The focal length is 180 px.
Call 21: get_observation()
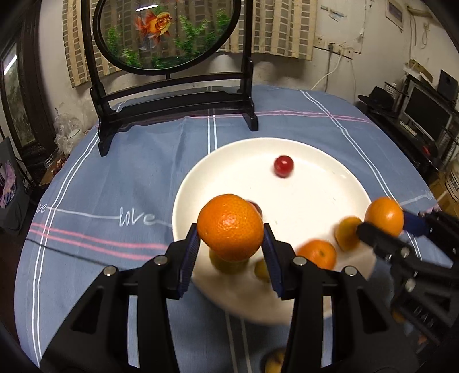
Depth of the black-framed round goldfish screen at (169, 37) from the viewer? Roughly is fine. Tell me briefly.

Roughly 24 centimeters from the viewpoint.

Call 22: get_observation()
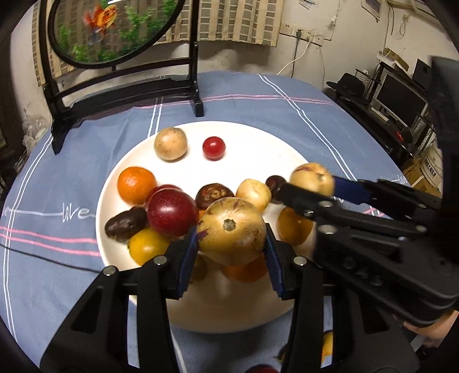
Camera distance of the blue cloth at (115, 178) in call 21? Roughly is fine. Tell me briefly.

Somewhere near 25 centimeters.

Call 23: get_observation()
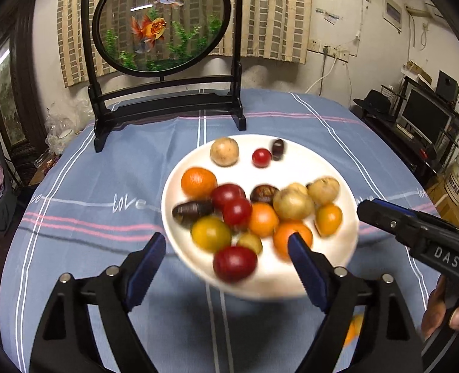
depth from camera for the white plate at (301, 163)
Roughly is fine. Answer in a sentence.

I'd estimate 29 centimeters.

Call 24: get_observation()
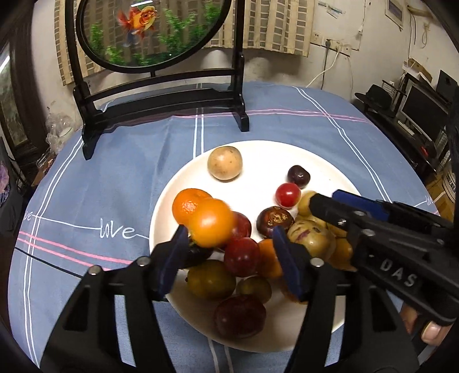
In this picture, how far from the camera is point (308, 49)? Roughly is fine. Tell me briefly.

Roughly 64 centimeters from the viewpoint.

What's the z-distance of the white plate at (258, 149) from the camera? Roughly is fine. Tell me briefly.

25 centimeters.

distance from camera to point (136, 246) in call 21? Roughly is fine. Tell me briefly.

Depth: 18 centimeters.

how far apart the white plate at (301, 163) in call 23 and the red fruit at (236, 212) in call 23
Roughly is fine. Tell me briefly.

17 centimeters

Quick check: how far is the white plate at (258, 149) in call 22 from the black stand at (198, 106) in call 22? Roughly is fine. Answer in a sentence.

It's about 16 centimeters.

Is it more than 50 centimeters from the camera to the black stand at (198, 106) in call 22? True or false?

false

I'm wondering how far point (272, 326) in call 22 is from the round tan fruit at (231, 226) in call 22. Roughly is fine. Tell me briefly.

Just about 12 centimeters.

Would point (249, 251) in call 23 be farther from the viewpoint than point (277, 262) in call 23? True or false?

false

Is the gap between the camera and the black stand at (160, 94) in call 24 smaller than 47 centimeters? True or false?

true

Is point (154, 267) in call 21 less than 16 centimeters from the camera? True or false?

true

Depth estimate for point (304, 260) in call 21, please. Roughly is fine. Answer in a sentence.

The camera is 7 centimeters from point (304, 260) in call 21.

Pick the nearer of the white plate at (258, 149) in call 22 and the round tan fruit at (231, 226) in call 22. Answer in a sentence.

It looks like the round tan fruit is nearer.

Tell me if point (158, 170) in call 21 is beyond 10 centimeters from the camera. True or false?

true

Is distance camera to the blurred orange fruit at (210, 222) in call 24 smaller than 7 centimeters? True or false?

false

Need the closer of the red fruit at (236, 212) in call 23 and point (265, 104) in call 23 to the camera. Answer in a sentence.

The red fruit at (236, 212) in call 23 sits closer.

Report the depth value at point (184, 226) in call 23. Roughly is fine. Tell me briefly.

Depth: 20 centimeters.

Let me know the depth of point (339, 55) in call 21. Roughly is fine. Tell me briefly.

Around 75 centimeters.

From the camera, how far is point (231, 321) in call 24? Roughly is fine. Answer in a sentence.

It's about 9 centimeters away.

